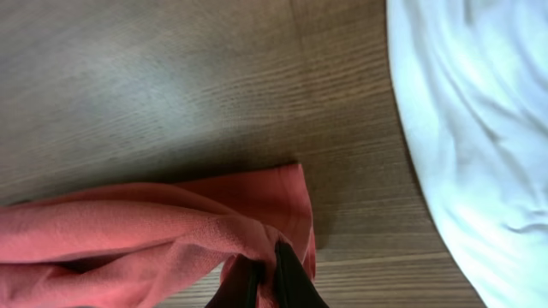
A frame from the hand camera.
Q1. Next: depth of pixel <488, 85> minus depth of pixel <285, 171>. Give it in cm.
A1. -5.6 cm

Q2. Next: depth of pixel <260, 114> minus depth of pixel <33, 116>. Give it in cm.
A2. -5.7 cm

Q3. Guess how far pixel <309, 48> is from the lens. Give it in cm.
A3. 17.4 cm

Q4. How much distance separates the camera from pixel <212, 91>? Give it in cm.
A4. 19.9 cm

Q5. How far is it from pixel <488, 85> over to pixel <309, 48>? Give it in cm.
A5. 10.0 cm

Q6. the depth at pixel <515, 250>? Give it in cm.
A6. 17.4 cm

